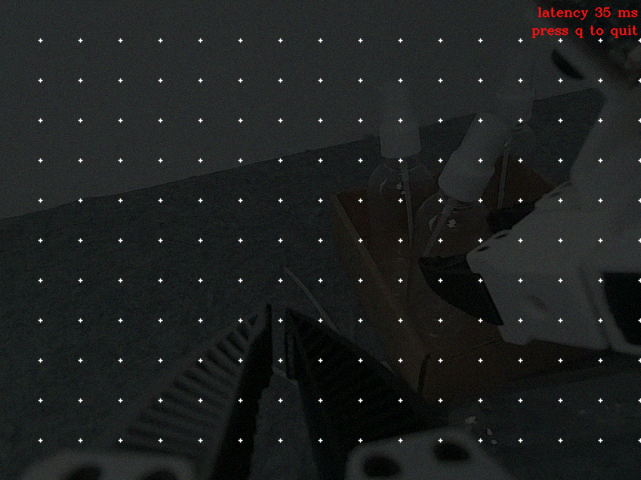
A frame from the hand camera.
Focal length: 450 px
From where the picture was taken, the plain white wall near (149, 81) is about 39 centimetres away.
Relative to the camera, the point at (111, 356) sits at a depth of 28 centimetres.
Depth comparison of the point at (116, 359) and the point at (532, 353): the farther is the point at (116, 359).
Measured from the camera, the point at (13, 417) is 26 centimetres away.
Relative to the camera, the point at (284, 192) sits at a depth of 39 centimetres.
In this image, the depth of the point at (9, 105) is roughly 37 centimetres.
